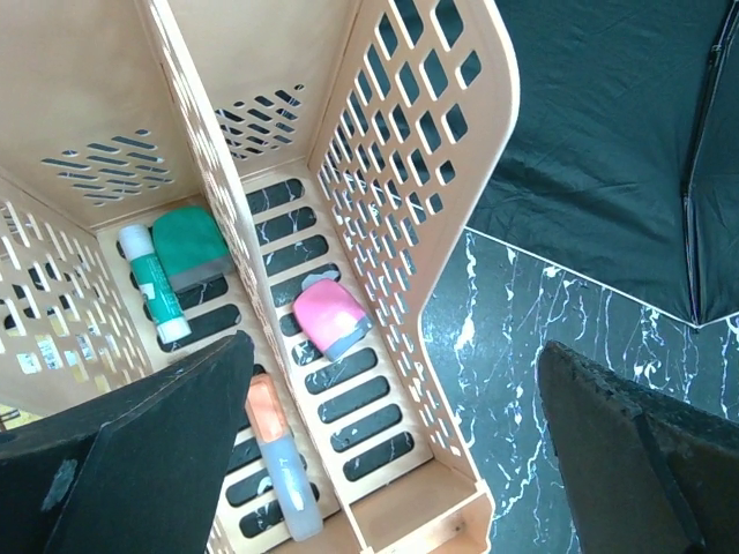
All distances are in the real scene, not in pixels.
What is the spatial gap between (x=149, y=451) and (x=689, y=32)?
47.9 centimetres

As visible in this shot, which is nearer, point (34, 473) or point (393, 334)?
point (34, 473)

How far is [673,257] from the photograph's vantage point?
18.37 inches

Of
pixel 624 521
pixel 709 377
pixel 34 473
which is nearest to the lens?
pixel 34 473

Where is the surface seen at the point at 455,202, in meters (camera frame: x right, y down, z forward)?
(0.034, -0.029, 0.194)

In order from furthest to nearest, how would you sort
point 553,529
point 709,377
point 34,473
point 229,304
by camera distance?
1. point 709,377
2. point 553,529
3. point 229,304
4. point 34,473

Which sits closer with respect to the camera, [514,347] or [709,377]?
[514,347]

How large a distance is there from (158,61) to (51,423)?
155 mm

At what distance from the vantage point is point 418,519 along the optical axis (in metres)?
0.309

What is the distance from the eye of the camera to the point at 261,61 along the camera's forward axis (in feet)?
0.746

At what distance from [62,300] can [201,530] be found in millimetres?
161

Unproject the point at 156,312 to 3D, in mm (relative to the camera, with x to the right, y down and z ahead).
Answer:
(-141, 24, 340)

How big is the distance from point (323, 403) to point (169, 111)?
22.9cm

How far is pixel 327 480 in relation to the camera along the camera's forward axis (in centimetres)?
36.4

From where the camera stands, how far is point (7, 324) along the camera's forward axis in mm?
172

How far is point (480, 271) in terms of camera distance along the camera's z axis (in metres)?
0.421

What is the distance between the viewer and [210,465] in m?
0.120

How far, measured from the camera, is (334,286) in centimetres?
36.5

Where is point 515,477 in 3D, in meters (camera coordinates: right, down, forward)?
(0.122, 0.166, 0.405)

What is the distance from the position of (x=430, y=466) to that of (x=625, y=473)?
31.2 centimetres

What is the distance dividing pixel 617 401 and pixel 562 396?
1.22 inches

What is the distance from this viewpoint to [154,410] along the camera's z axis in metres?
0.093

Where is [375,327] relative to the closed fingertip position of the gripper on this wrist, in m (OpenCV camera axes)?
(-0.001, 0.020, 0.239)

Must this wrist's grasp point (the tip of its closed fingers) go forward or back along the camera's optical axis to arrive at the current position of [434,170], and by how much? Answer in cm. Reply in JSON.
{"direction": "forward", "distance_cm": 5.0}

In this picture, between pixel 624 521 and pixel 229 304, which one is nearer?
pixel 624 521

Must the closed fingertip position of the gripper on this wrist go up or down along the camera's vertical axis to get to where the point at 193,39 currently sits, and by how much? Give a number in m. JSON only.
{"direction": "up", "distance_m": 0.111}

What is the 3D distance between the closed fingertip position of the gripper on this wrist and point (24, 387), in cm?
11.5
